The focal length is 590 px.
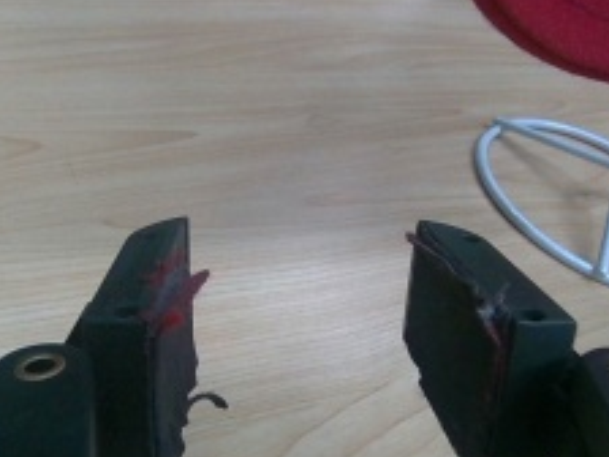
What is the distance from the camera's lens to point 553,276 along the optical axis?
28.6 cm

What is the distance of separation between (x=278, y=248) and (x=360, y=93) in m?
0.148

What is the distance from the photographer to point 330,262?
9.79 inches

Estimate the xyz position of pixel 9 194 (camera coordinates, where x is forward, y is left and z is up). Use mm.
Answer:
(221, 116, 13)

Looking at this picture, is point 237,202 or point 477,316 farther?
point 237,202

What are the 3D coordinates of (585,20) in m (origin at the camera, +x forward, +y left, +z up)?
(0.145, -0.065, 0.048)

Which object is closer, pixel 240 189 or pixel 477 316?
pixel 477 316

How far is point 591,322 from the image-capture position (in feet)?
0.890

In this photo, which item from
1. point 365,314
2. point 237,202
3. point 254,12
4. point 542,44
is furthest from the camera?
point 254,12

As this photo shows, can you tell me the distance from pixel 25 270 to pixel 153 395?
0.148m

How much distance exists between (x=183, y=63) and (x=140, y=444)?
10.99 inches

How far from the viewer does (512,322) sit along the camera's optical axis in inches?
3.02

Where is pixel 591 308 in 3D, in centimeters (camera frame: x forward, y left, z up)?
(27.7, -12.8, -3.6)

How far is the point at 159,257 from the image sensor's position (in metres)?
0.089

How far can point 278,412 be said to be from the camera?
0.630 ft

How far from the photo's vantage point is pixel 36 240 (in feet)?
0.690

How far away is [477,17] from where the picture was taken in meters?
0.502

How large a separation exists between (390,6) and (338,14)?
59mm

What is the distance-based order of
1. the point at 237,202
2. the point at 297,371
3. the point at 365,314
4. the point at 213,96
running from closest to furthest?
the point at 297,371
the point at 365,314
the point at 237,202
the point at 213,96

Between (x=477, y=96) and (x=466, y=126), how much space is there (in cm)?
4.3

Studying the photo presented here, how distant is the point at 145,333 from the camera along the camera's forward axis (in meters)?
0.072
